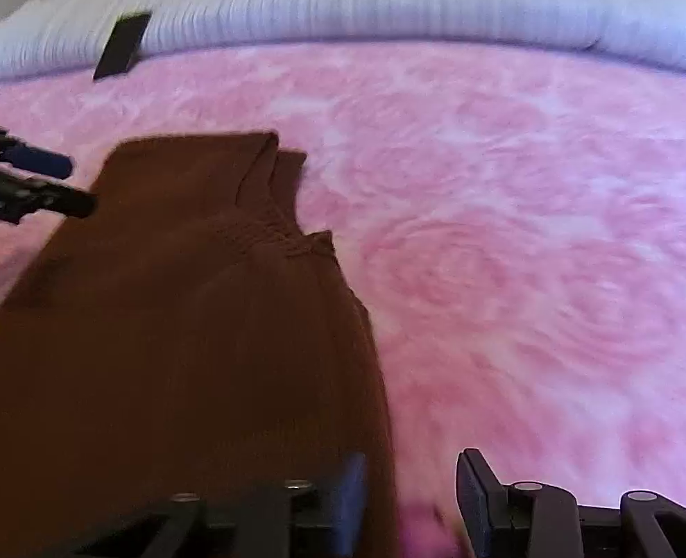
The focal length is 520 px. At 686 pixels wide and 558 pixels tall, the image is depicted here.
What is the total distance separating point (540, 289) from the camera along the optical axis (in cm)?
27.5

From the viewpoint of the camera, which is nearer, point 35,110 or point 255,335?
point 255,335

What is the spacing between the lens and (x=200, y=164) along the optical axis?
0.389 m

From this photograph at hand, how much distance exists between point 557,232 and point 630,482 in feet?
0.611

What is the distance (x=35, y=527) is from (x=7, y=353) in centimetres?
9.7

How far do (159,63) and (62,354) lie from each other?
67.1cm

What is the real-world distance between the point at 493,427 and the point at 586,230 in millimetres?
182

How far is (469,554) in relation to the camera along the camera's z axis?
0.158 meters

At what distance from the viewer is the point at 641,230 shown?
318 mm

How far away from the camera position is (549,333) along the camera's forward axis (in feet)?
0.807

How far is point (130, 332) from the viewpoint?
0.221 metres

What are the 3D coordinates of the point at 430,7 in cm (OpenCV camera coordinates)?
(11.8, -41.5, 69.3)

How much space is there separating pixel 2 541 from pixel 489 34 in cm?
80.5

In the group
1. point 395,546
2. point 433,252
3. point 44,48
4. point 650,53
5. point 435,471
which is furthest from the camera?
point 44,48

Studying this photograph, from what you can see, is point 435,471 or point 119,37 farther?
point 119,37

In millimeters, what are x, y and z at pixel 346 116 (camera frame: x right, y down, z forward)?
(1, -160, 491)

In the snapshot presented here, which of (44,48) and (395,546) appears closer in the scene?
(395,546)

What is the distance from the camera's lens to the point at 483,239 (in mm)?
316

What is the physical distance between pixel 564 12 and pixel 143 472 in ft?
2.626

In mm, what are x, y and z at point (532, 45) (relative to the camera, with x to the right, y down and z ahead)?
(278, -372, 701)

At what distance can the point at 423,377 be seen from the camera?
0.750 feet

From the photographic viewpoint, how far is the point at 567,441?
0.194m

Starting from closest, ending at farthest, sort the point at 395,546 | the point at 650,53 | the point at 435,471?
the point at 395,546 → the point at 435,471 → the point at 650,53
